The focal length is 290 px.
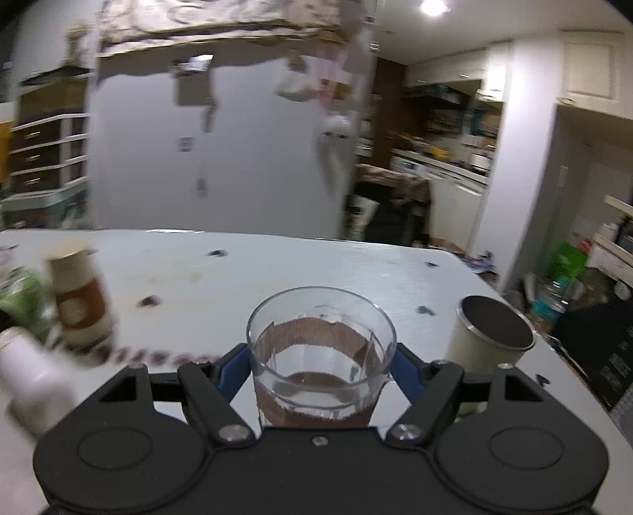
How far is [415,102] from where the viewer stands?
2.874 metres

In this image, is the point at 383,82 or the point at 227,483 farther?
the point at 383,82

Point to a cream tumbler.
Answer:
(491, 337)

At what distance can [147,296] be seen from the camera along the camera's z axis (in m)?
0.346

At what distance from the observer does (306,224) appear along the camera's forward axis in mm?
1208

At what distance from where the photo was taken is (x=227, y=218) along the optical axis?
3.725 feet

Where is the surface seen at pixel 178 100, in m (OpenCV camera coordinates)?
(-0.546, -0.661, 0.869)

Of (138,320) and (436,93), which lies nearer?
(138,320)

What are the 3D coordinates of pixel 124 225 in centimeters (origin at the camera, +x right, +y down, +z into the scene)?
(-85.4, -21.3, 104.3)

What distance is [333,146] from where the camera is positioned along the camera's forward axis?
3.516ft

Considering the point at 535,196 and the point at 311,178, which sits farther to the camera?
the point at 535,196

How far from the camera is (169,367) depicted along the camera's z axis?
25.5 cm

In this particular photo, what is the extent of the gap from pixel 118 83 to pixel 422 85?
2.756 meters

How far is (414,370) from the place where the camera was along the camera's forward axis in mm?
100

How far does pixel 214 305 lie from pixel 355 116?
97.5 centimetres

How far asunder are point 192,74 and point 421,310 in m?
1.094

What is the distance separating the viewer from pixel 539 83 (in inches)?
41.60

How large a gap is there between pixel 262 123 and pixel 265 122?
13 mm
